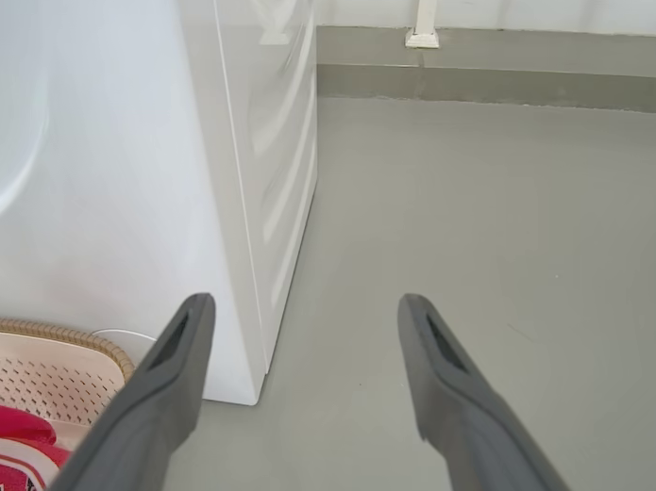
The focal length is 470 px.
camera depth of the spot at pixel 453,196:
81 cm
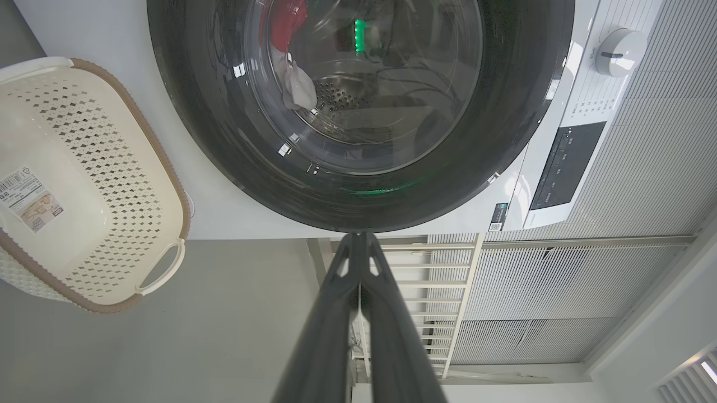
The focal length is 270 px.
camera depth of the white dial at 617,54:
33 cm
